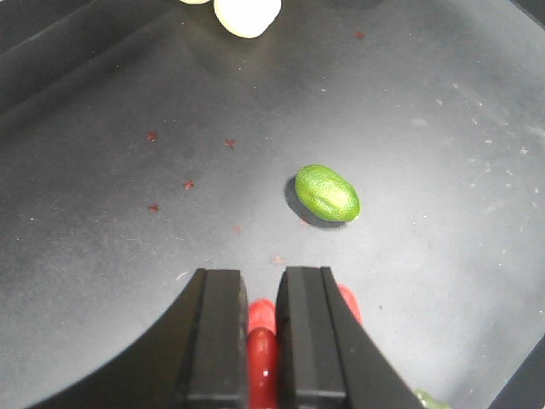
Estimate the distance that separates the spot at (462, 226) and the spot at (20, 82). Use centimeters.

57.2cm

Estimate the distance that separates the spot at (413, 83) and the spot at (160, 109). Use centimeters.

34.0cm

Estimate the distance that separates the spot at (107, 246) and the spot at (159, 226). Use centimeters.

6.0cm

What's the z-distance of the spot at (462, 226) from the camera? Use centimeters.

51.5cm

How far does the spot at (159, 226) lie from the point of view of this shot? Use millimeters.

481mm

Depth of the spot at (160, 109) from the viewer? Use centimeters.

52.9cm

